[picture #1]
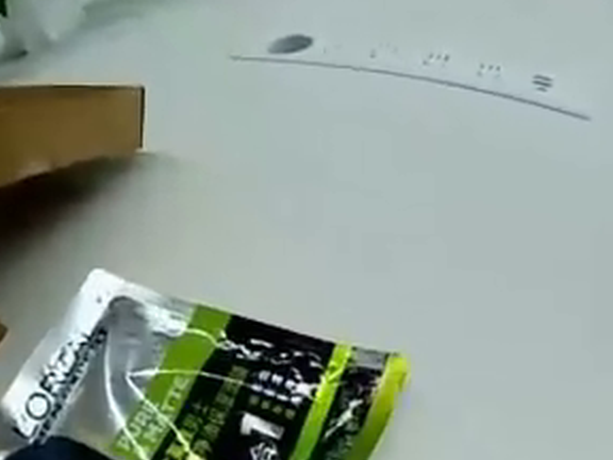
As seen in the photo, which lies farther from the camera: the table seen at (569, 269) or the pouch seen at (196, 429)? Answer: table
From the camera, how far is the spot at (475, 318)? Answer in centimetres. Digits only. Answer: 17.4
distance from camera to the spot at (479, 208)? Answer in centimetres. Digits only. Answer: 21.6
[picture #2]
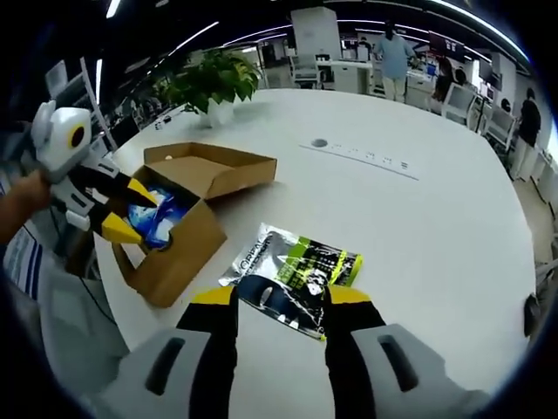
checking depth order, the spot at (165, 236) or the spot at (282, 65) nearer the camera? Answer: spot at (165, 236)
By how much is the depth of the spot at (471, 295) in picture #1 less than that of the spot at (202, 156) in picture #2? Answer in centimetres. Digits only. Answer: 25.9
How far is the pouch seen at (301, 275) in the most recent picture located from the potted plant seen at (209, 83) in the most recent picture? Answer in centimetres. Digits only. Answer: 63.8
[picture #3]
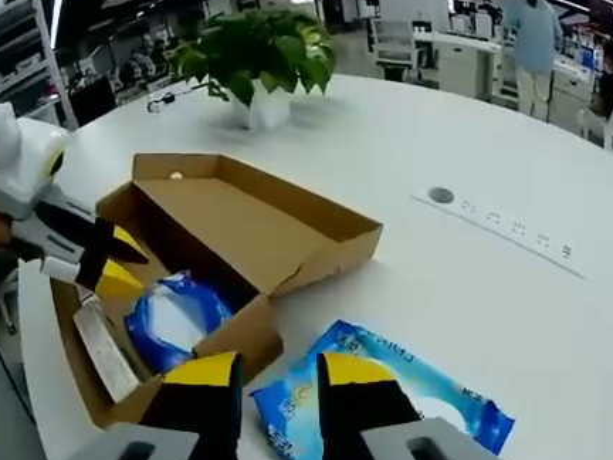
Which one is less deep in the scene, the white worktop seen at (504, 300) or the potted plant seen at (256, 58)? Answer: white worktop
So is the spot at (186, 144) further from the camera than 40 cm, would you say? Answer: Yes
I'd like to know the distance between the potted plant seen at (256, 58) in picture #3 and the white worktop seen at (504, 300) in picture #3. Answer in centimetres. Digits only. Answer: 58.6
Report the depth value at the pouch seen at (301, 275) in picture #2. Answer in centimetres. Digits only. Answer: 22.4
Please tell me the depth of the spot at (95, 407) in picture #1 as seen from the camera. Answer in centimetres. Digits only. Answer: 16.3
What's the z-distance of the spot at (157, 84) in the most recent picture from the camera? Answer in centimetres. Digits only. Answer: 444.7
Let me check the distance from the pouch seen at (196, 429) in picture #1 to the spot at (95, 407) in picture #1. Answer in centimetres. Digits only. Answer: 4.9
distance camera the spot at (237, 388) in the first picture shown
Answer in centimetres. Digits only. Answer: 16.3
